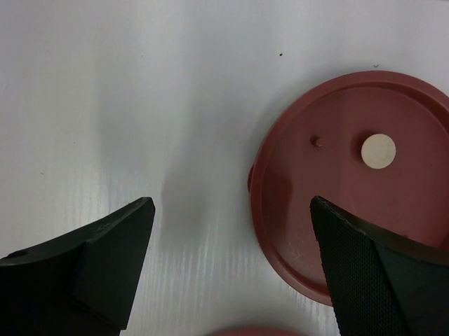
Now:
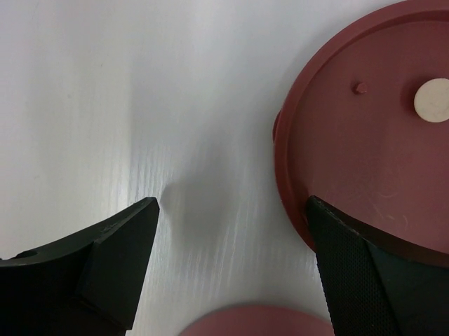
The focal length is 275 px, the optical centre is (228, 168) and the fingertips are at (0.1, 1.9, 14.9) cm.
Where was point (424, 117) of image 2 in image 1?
[369, 164]
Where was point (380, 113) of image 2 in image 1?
[335, 163]
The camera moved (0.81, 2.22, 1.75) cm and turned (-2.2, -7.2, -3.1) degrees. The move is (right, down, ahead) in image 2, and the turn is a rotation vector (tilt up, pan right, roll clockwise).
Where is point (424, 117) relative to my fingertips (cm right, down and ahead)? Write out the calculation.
In image 1: (369, 164)
Lens distortion: small
Corrected for the turn = (369, 164) rotated by (2.2, 7.2, 3.1) degrees = (416, 162)
Shift in y = 162 − 117 = 45 px
Pixels from centre = 162 − 168 = -6 px
Depth = (focal length × move down − pixels from centre × move ahead) / shift = (275 × 2.22 − (-6) × 1.75) / 45 = (610.5 − (-10.5)) / 45 = 621 / 45 = 13.8 cm
Right of the camera ≈ 10.0 cm
Down from the camera ≈ -2.6 cm
Offset = (right, down, depth) − fingertips = (10.0, -2.6, 13.8) − (0.1, 1.9, 14.9) = (9.9, -4.5, -1.1) cm
Would closing now pinch that exact spot? no
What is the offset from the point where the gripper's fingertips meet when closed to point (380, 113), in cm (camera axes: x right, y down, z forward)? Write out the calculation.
In image 1: (335, 163)
Lens distortion: small
Corrected for the turn = (335, 163) rotated by (2.2, 7.2, 3.1) degrees = (378, 159)
Shift in y = 159 − 113 = 46 px
Pixels from centre = 159 − 168 = -9 px
Depth = (focal length × move down − pixels from centre × move ahead) / shift = (275 × 2.22 − (-9) × 1.75) / 46 = (610.5 − (-15.75)) / 46 = 626.25 / 46 = 13.6 cm
Right of the camera = (x − centre x) × depth / focal length = (380 − 228) × 13.6 / 275 = 7.5 cm
Down from the camera = (y − centre y) × depth / focal length = (113 − 168) × 13.6 / 275 = -2.7 cm
Offset = (right, down, depth) − fingertips = (7.5, -2.7, 13.6) − (0.1, 1.9, 14.9) = (7.4, -4.6, -1.3) cm
Would closing now pinch that exact spot? no
